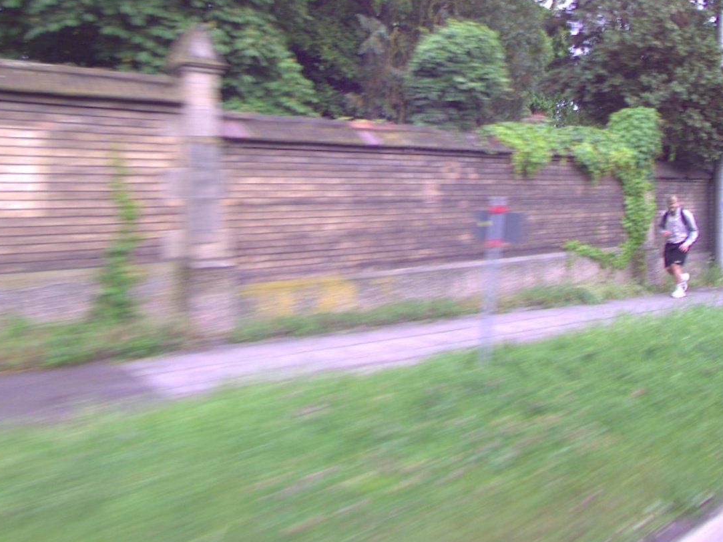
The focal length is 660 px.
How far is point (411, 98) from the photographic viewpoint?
31.6ft

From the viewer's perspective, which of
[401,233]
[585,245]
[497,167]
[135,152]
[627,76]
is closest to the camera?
[135,152]

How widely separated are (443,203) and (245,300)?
10.8 feet

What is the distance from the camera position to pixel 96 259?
640cm

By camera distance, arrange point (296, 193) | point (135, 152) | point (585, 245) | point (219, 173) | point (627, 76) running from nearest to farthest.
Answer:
point (135, 152) < point (219, 173) < point (296, 193) < point (585, 245) < point (627, 76)

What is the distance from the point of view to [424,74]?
9323 millimetres

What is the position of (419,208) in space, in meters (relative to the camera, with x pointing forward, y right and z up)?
(8.94, 0.79, 0.82)

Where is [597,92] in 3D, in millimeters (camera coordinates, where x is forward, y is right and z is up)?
(13608, 4946, 3596)

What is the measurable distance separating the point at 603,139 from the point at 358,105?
37.6 feet

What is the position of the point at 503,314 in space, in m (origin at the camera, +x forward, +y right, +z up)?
(8.79, 1.87, -0.55)

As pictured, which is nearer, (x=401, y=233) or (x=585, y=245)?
(x=401, y=233)

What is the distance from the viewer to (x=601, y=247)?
1156cm

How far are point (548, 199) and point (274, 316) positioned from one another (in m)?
5.38

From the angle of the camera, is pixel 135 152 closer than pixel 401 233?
Yes

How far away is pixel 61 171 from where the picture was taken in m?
6.14

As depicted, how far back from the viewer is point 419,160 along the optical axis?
29.1ft

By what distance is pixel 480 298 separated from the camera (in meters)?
9.34

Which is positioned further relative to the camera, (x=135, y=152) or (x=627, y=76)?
(x=627, y=76)

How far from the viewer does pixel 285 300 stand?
25.3ft

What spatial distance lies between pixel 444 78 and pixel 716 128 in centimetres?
628

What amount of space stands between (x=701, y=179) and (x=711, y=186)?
1.87ft

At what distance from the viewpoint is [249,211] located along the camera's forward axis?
7352 mm

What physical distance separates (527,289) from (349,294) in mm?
3198
